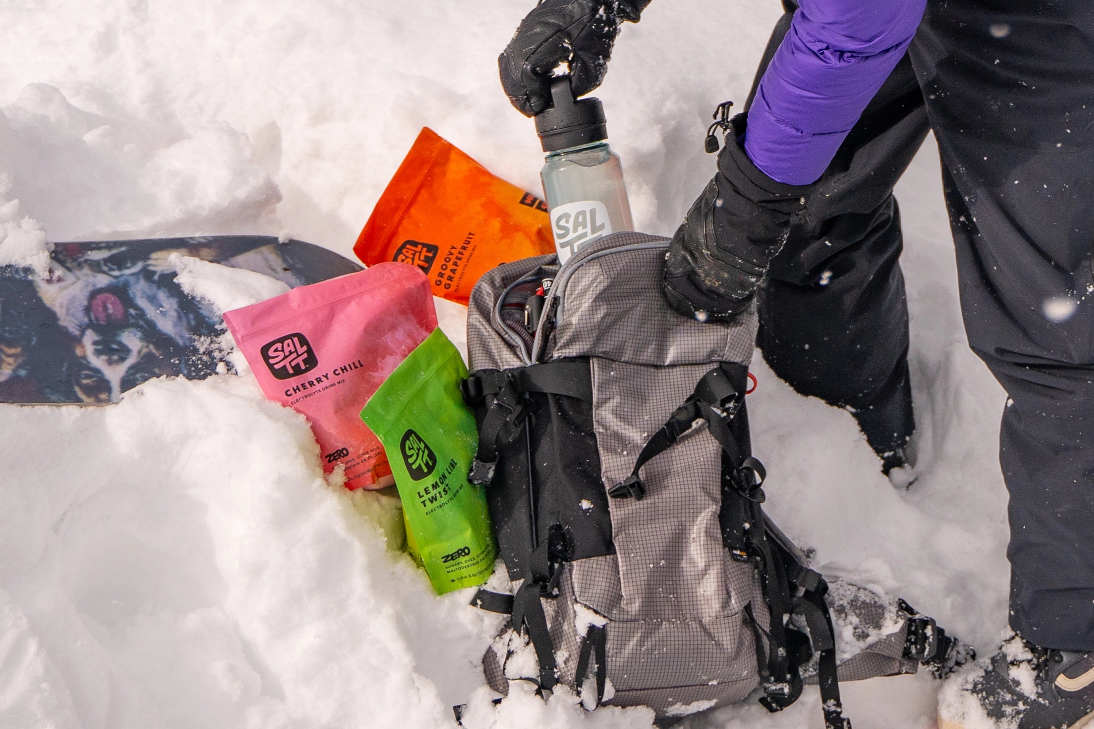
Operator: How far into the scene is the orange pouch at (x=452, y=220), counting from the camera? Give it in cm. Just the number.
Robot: 106.3
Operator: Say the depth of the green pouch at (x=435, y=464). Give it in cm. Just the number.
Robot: 84.4
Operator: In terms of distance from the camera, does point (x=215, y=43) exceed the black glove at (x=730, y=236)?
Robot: yes
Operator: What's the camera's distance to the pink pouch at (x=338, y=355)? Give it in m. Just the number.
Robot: 0.867
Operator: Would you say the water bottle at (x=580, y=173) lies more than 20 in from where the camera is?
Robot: yes
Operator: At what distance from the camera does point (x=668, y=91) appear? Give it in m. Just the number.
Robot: 1.136
